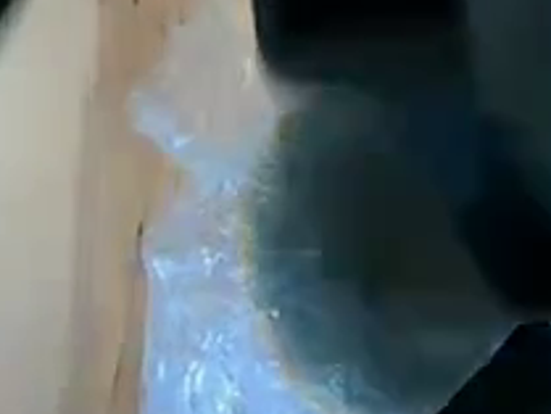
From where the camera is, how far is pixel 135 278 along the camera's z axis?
0.864 feet

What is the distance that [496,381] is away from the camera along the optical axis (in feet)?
0.272

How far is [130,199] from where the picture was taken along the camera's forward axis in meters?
0.279

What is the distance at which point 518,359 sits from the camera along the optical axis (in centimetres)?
8.8

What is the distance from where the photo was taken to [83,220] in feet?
0.912

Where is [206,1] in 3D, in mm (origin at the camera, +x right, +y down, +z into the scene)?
(-23, -74, 323)

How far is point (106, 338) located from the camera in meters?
0.254

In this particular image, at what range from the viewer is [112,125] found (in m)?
0.298

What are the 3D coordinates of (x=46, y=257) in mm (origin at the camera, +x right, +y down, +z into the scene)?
(-64, 15, 273)

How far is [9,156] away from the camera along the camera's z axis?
0.976 feet

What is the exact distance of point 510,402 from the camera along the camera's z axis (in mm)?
77
